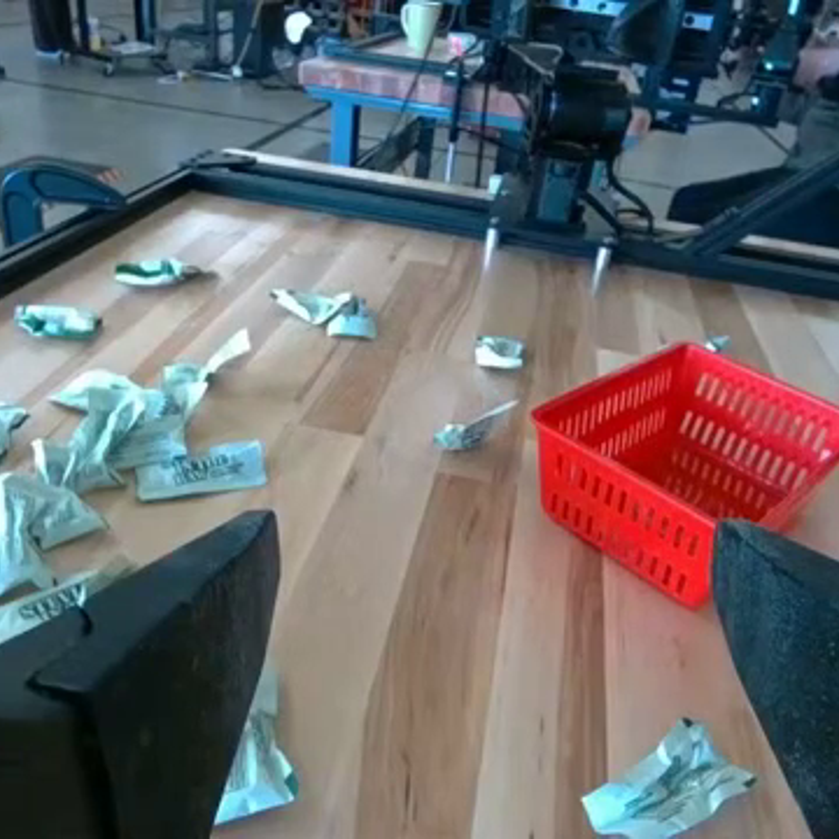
Q: How far are the tips of the gripper jaws from the red basket at x=684, y=443 in inches? Round it. Just the number.
A: 15
